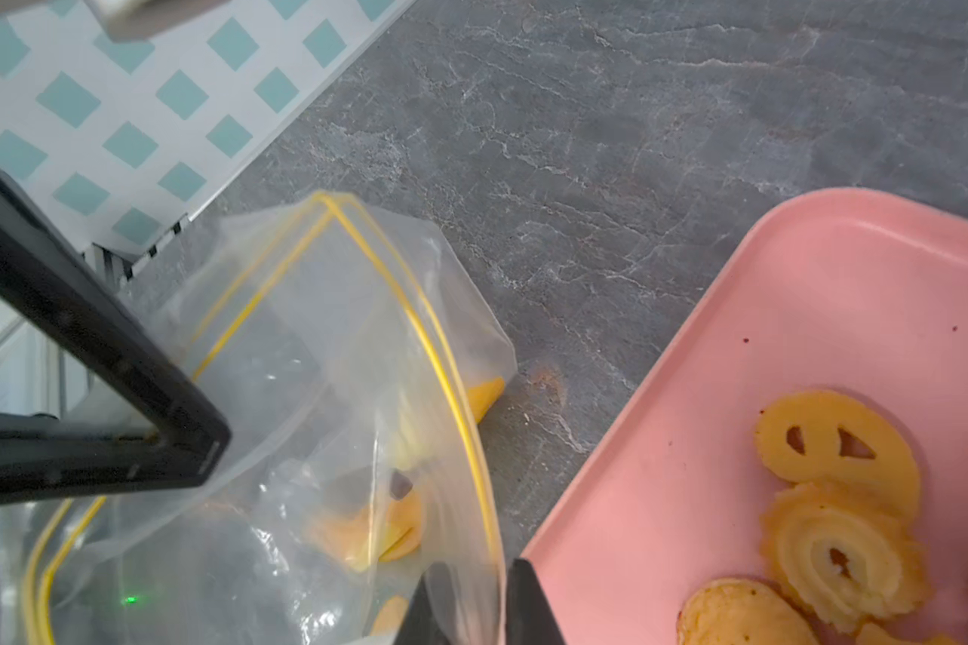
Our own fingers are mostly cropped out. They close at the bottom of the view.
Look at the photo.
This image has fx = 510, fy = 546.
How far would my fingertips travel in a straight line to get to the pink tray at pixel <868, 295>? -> About 18 cm.
